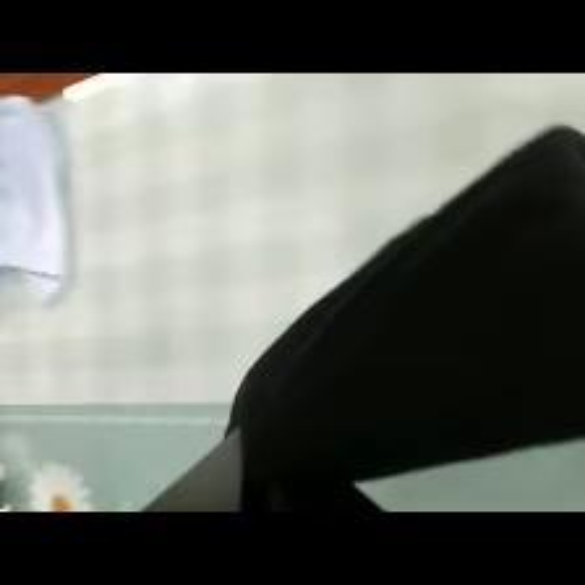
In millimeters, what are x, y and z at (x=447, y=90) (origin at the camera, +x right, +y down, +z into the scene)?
(150, -182, 464)

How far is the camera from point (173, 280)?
24.69 inches

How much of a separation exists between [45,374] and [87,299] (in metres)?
0.123

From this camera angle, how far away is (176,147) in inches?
24.13

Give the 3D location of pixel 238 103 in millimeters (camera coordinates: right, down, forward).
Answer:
(-14, -211, 568)

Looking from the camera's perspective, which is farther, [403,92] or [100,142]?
[100,142]

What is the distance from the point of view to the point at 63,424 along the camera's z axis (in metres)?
0.733

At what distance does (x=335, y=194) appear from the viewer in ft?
1.712

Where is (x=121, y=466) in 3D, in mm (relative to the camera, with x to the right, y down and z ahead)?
(-152, 162, 685)

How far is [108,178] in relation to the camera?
0.668m

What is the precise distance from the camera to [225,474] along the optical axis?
151mm

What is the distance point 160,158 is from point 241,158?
0.335 feet

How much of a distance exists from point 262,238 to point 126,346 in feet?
0.691

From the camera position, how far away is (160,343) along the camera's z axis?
64.2cm

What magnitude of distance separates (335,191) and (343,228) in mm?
33

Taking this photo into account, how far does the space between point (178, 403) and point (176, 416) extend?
1.5cm

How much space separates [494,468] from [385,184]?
244mm

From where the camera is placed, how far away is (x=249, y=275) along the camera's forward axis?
576 millimetres

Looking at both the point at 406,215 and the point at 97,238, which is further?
the point at 97,238

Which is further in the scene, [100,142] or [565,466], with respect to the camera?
[100,142]

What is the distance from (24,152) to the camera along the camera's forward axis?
2.409 feet
